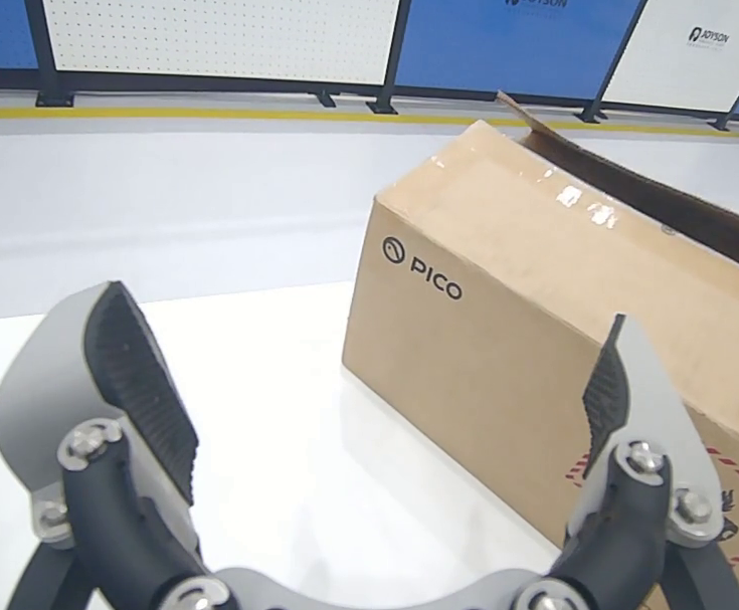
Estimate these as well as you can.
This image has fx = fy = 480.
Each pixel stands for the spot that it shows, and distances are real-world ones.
Question: distance the spot at (377,43) and the spot at (709,301)
Answer: 2.42 m

Question: i need the depth for the spot at (322,82)
Answer: 2.34 m

Question: Which one is deeper in the image, the spot at (22,133) or the spot at (377,43)?
Answer: the spot at (377,43)

Question: Less than 1.7 m between the lens and the spot at (549,29)? Answer yes or no.
Answer: no

